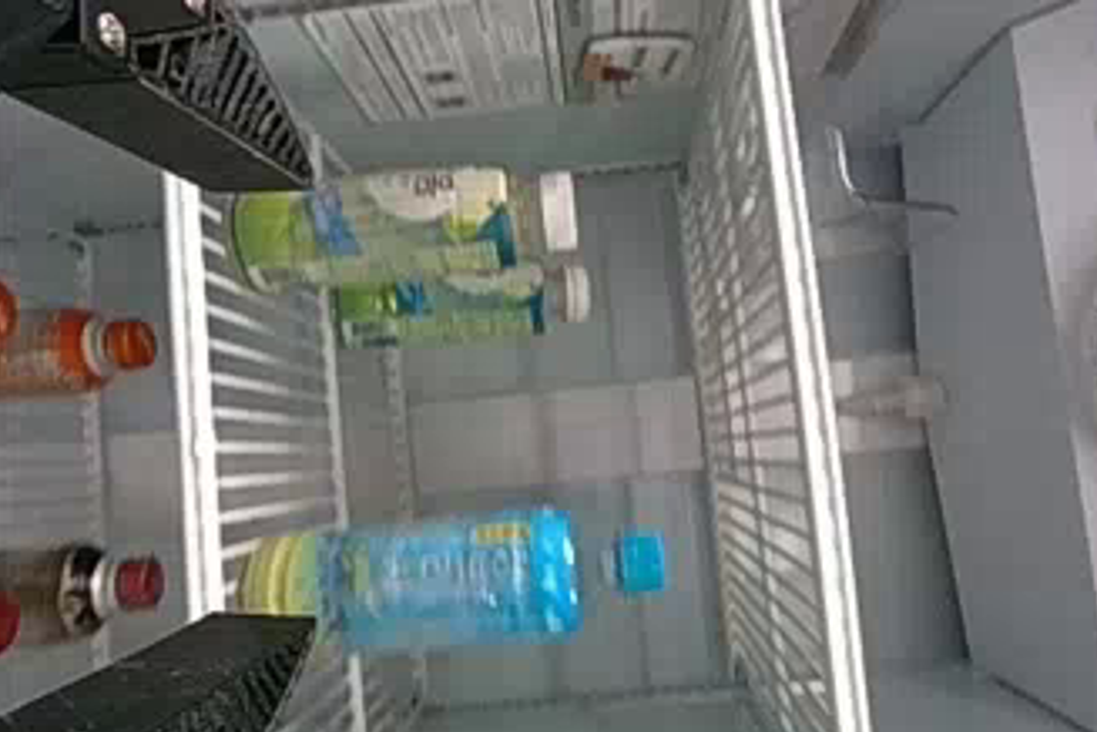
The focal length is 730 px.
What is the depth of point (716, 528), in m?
0.66
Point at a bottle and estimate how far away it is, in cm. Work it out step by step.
Pixel: (65, 354)
Endpoints: (60, 311), (67, 395)
Size in the image = √((67 − 60)² + (395 − 311)²) = 84 px
Actual size ≈ 6.0 cm
Depth = focal length × actual size / size in the image = 730 × 6.0 / 84 = 52.1 cm
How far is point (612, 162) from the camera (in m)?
0.64
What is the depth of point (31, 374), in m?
0.51
